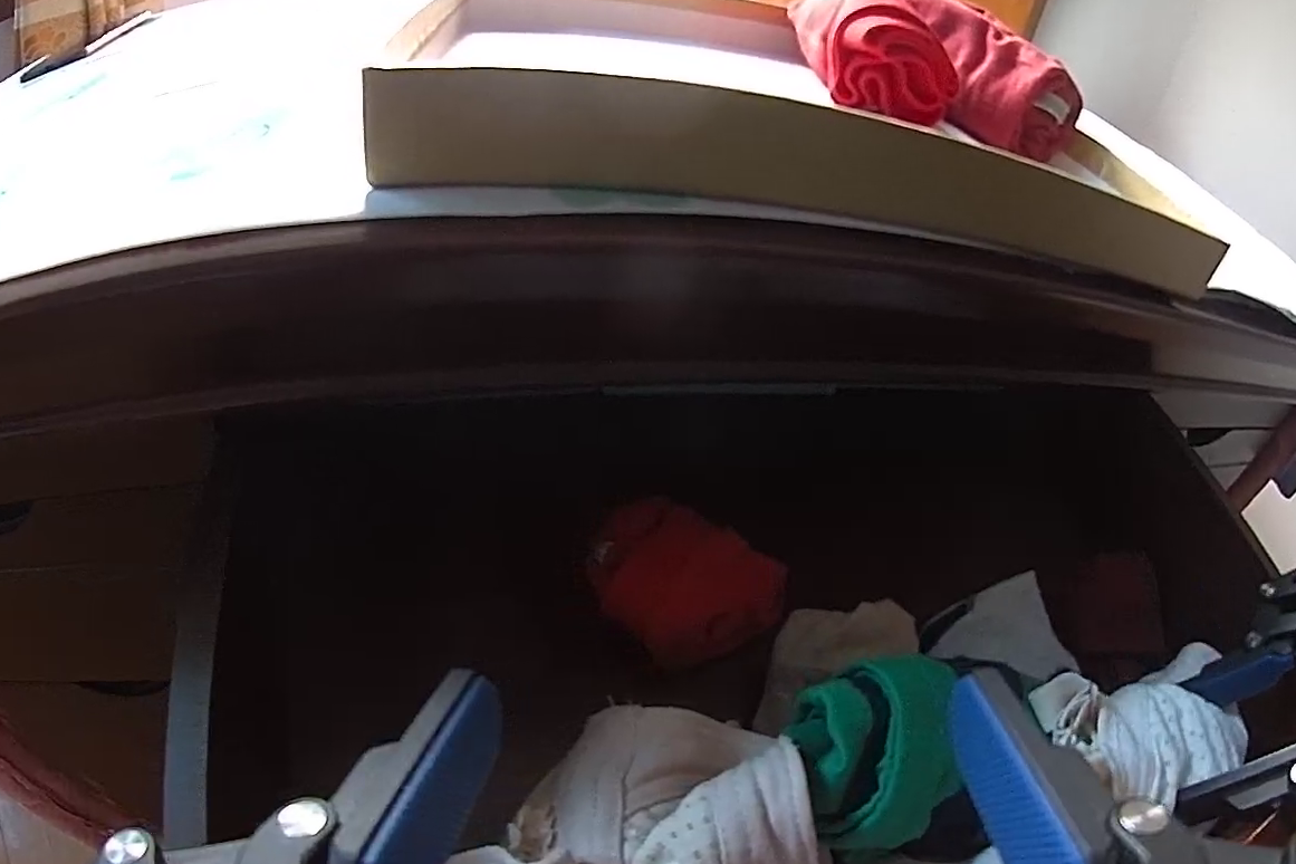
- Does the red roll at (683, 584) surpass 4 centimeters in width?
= Yes
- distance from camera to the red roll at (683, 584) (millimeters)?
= 237
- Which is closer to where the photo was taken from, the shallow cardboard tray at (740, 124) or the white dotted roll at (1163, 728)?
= shallow cardboard tray
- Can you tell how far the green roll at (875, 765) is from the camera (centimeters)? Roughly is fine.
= 18
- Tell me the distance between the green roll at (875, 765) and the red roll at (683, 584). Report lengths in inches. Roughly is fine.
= 4
